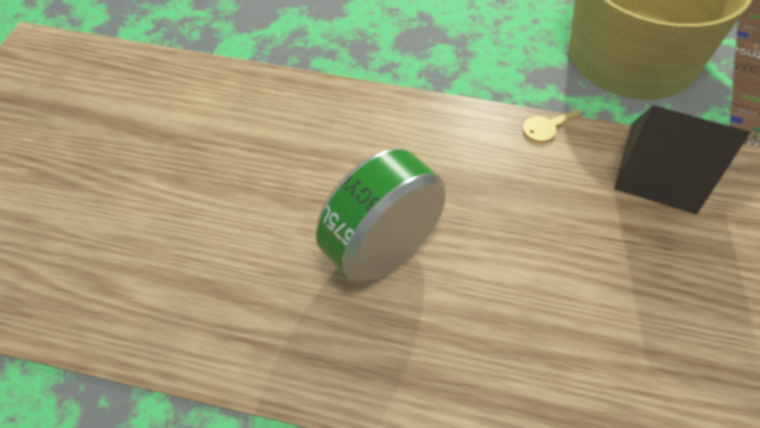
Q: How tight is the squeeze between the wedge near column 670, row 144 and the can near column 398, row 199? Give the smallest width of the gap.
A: 13.4 centimetres
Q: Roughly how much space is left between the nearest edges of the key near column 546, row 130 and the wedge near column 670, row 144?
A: 3.9 centimetres
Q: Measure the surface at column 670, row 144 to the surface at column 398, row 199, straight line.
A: 19.2 centimetres
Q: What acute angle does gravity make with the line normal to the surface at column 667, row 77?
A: 83 degrees
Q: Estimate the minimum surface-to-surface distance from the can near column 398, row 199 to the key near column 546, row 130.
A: 11.7 centimetres
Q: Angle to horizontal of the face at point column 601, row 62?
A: 83 degrees
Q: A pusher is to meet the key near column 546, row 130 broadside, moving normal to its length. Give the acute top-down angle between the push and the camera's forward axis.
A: 44 degrees
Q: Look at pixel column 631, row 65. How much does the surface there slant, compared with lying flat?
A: 83 degrees
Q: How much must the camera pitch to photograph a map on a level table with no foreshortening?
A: 36 degrees
